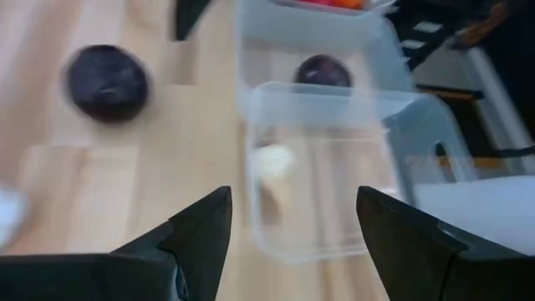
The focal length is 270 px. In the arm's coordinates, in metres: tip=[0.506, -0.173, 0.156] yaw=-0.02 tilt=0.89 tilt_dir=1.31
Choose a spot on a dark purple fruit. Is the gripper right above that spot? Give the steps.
Dark purple fruit: at (106, 76)
Where the gripper would land: (235, 255)
Error right in the picture ~ -0.122 m
Error up in the picture ~ 0.124 m
Picture right, in the arm's axes = (cos(yaw), sin(yaw)) = (cos(-0.02), sin(-0.02)) = (1.000, -0.020)
Picture up, in the arm's axes = (-sin(yaw), cos(yaw)) = (0.020, 1.000)
Move = error right * picture right + error up * picture up = -0.122 * (1.000, -0.020) + 0.124 * (0.020, 1.000) = (-0.120, 0.126) m
Goal = tip + move = (0.506, -0.173) + (-0.120, 0.126) = (0.386, -0.047) m
Length of the move = sqrt((-0.120)**2 + 0.126**2) = 0.174 m
Lined up (within 0.02 m)? 0.174 >= 0.02, so no
